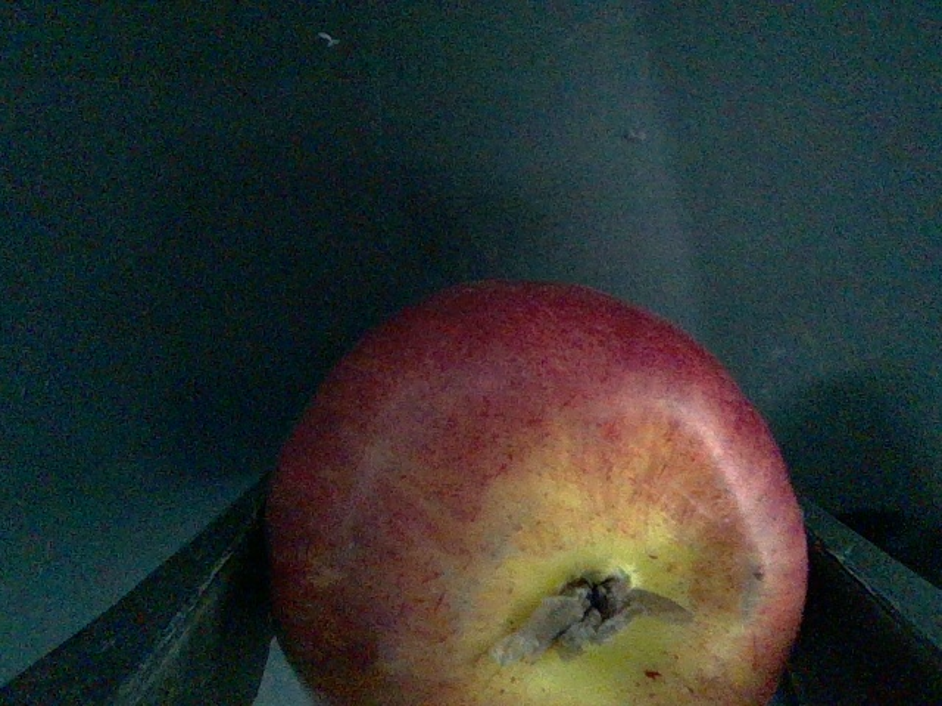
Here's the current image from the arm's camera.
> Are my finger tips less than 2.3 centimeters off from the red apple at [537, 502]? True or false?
False
